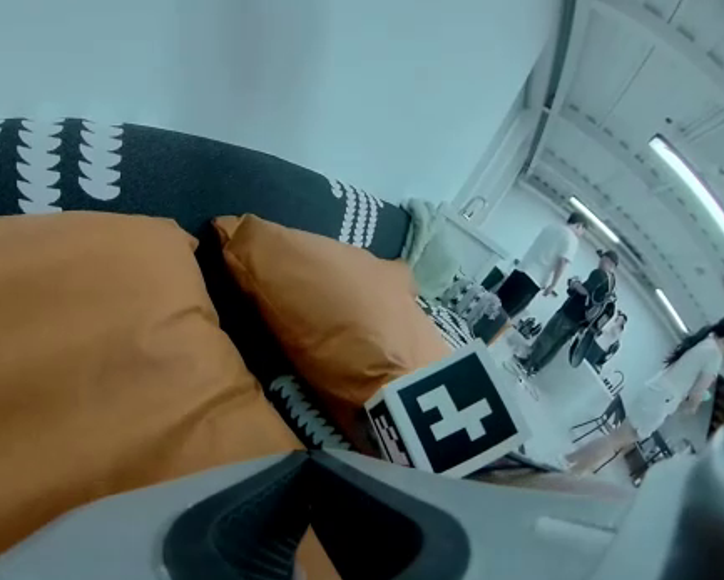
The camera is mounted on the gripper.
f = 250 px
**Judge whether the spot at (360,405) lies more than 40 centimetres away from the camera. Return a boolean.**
False

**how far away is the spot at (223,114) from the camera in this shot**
31.6 centimetres.

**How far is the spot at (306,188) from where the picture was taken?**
49.2 centimetres.

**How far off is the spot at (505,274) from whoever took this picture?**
286.9 centimetres.

